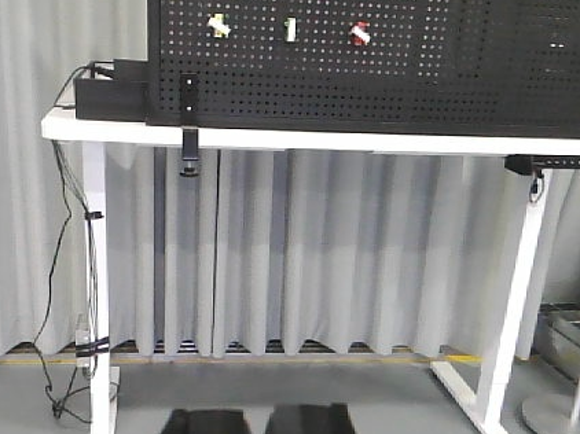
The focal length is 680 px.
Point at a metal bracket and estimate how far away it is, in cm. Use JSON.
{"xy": [188, 80], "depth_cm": 119.2}
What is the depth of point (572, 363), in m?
2.165
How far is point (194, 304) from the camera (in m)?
2.108
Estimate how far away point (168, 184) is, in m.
1.939
